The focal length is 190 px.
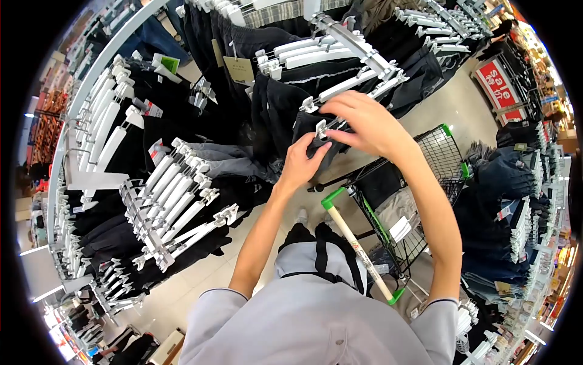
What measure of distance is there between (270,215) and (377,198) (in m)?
0.706

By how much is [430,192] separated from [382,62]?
23.7 cm

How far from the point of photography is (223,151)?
1.724 feet

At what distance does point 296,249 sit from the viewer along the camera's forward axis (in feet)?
1.928

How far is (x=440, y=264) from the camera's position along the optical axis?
0.813 ft

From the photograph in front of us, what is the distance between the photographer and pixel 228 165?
17.44 inches

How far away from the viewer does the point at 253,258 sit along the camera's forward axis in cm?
39.5

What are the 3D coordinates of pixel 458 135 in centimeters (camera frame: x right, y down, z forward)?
(195.4, -73.1, 158.7)

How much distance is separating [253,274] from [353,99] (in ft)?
1.340

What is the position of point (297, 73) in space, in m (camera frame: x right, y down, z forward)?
(-0.008, -0.294, 0.383)

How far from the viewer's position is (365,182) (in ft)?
3.031

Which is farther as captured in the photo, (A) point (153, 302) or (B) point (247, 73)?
(A) point (153, 302)

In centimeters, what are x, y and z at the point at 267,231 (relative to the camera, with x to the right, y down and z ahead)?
(-7.4, 8.3, 40.9)

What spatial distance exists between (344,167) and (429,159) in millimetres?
766

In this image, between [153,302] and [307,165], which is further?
[153,302]

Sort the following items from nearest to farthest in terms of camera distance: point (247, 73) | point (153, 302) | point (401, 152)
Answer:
point (401, 152)
point (247, 73)
point (153, 302)

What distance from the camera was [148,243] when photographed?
0.829ft

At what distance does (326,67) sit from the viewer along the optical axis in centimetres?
39.8

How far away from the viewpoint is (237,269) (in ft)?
1.229

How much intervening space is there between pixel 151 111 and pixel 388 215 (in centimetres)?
102.1

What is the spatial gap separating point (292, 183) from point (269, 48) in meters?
0.351

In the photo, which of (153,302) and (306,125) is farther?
(153,302)

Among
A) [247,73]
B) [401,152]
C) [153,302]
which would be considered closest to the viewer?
[401,152]
